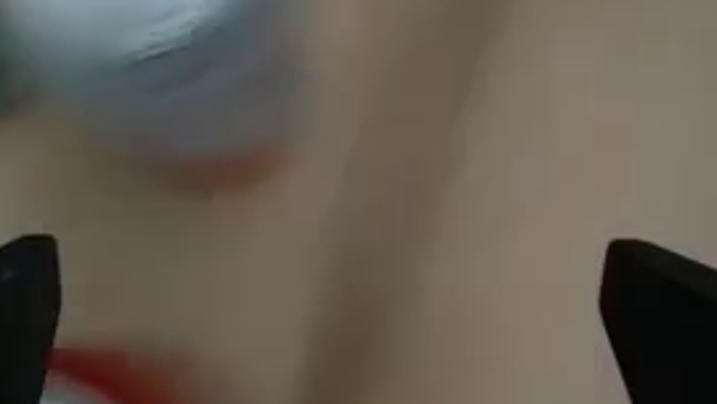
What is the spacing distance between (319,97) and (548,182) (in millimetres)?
94

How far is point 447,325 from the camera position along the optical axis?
0.309m

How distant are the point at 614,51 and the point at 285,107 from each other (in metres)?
0.155

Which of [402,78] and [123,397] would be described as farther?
[402,78]

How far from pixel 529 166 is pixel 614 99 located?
0.040 metres

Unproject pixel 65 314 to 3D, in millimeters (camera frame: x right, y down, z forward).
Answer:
(-90, 35, 259)

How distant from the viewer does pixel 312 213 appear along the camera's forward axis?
0.875 ft

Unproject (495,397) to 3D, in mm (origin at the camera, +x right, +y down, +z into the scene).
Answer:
(45, 66, 306)

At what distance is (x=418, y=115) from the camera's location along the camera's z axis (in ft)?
1.046

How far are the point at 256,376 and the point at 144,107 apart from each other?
0.369 ft

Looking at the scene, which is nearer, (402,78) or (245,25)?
(245,25)

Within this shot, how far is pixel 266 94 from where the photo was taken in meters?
0.196

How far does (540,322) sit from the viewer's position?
1.016 feet

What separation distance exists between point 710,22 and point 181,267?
0.694 feet

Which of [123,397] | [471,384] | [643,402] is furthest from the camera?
[471,384]

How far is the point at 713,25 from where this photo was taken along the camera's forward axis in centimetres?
32.6

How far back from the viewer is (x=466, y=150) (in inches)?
12.50

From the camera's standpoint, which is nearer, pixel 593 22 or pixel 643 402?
pixel 643 402

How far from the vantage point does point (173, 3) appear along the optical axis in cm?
15.3

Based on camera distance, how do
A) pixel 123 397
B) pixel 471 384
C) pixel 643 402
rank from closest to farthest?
pixel 643 402, pixel 123 397, pixel 471 384

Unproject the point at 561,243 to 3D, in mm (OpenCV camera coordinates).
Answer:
(70, 14, 314)

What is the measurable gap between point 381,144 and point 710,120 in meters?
0.117

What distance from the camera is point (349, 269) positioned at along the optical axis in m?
0.311
